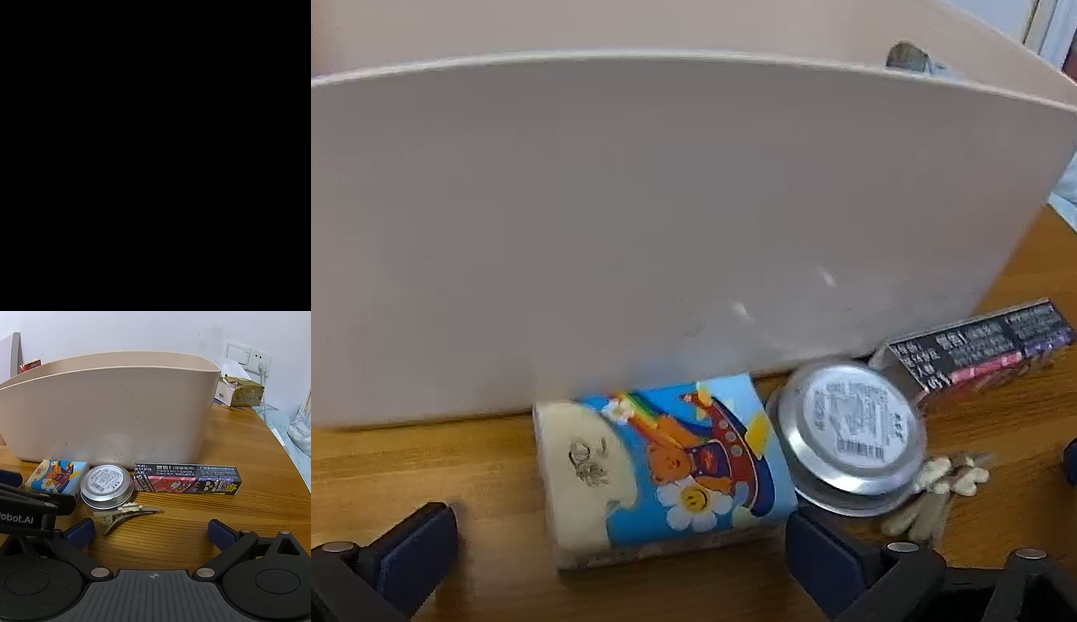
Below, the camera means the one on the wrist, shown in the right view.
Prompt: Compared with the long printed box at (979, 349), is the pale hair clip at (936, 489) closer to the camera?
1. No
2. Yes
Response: 2.

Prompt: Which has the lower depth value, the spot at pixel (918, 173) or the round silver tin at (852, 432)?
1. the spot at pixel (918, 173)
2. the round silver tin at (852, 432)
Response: 1.

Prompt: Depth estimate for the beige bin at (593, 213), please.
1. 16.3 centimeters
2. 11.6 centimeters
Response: 2.

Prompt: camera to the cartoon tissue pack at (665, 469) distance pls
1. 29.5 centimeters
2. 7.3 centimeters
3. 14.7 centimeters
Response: 3.

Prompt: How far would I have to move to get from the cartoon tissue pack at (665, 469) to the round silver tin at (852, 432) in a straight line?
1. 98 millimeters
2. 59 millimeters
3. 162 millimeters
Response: 2.

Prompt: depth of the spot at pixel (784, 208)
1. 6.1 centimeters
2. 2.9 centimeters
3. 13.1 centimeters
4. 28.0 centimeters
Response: 3.

